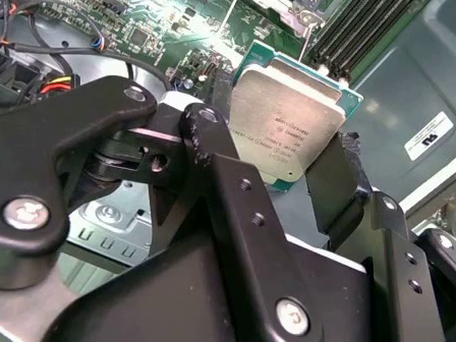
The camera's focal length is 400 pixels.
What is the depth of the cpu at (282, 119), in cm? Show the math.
Real span ≈ 4.1 cm
Endpoints: (232, 90), (326, 146)
Span in the image = sqrt((326 - 232)^2 + (146 - 90)^2) = 109 px
Distance = focal length * real span / span in the image = 400 * 4.1 / 109 = 15.0 cm
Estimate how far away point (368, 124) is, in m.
0.288
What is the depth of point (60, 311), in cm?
6.2
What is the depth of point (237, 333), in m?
0.064
